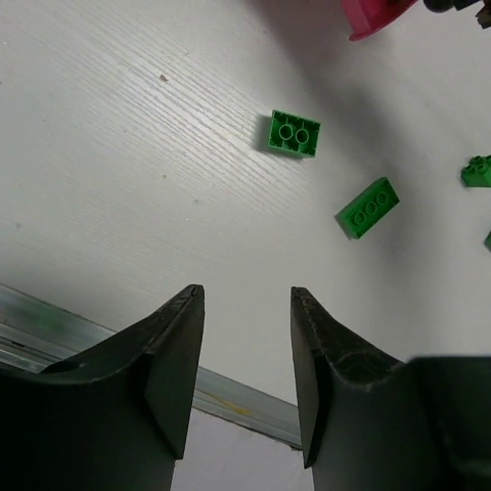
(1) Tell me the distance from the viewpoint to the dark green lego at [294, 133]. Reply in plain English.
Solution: Close to 36 cm.
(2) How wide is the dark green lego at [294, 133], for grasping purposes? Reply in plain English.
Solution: About 4 cm across.
